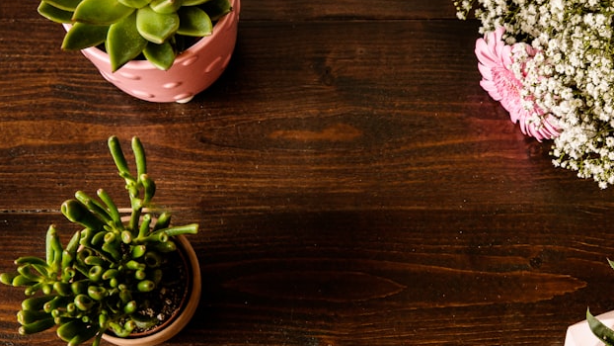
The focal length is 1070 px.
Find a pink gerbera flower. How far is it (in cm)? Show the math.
Pixel: (510, 84)
Opposite edges: (484, 36), (542, 138)
Size in pixels = √((542 - 484)² + (138 - 36)²) = 117 px
Real size ≈ 7.0 cm
Depth = focal length · real size / size in pixels = 1070 · 7.0 / 117 = 64.0 cm
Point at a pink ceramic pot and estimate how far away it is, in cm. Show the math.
Pixel: (181, 69)
Opposite edges: (119, 87), (236, 40)
Size in pixels = √((236 - 119)² + (87 - 40)²) = 126 px
Real size ≈ 7.1 cm
Depth = focal length · real size / size in pixels = 1070 · 7.1 / 126 = 60.3 cm
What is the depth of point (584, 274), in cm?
65.9
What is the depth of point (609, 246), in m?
0.66
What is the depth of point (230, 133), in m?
0.66
